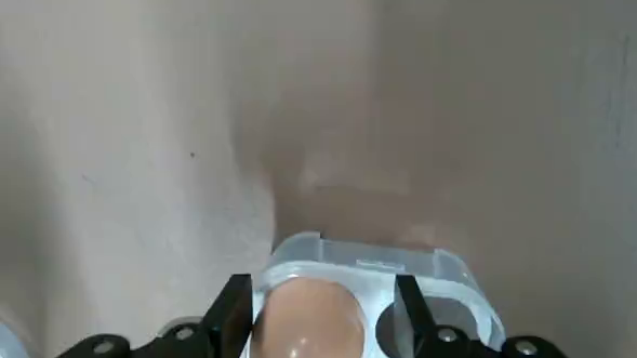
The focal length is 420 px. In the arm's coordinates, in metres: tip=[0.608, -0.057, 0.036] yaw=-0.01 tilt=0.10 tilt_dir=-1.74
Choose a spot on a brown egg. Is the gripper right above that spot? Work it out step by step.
Brown egg: pixel (309, 330)
Where the gripper would land: (325, 293)
Error right in the picture ~ -0.003 m
Error up in the picture ~ 0.000 m
Picture right, in the arm's axes = (cos(yaw), sin(yaw)) = (cos(-0.01), sin(-0.01)) = (1.000, -0.010)
Picture up, in the arm's axes = (-sin(yaw), cos(yaw)) = (0.010, 1.000)
Move = error right * picture right + error up * picture up = -0.003 * (1.000, -0.010) + 0.000 * (0.010, 1.000) = (-0.003, 0.000) m
New position = tip + move = (0.608, -0.057) + (-0.003, 0.000) = (0.605, -0.057) m
Distance to move = sqrt((-0.003)**2 + 0.000**2) = 0.003 m
Lined up (within 0.02 m)? 0.003 < 0.02, so yes
